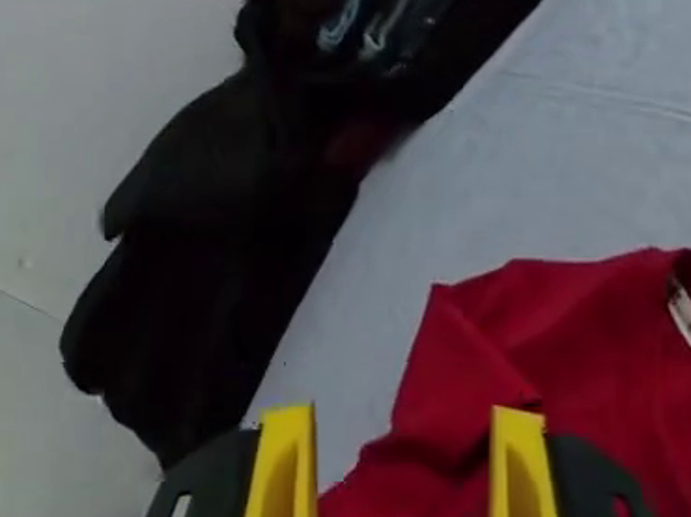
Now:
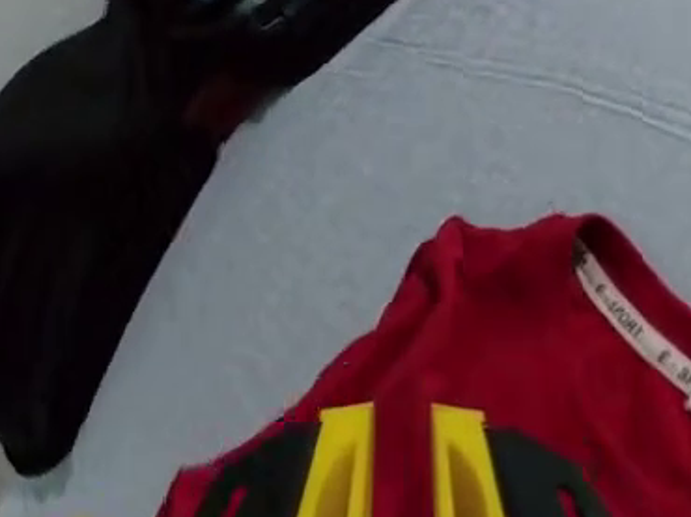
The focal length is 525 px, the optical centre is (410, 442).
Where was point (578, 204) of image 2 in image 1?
[674, 237]
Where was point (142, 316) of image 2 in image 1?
[289, 344]
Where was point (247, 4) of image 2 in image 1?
[368, 51]
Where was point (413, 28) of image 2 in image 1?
[529, 60]
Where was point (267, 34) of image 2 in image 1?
[391, 78]
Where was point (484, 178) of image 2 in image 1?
[595, 211]
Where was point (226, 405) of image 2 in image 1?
[354, 431]
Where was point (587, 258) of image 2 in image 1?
[679, 293]
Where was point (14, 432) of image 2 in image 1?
[168, 452]
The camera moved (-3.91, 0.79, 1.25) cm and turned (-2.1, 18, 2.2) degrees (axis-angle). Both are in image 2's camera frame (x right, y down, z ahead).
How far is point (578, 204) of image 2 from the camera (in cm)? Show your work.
Same point in image 1: (674, 237)
Lens distortion: too large to triangulate
Depth by eye: about 28.4 cm
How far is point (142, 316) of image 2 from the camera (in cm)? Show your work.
Same point in image 1: (289, 344)
Lens distortion: too large to triangulate
Depth by eye: about 51.2 cm
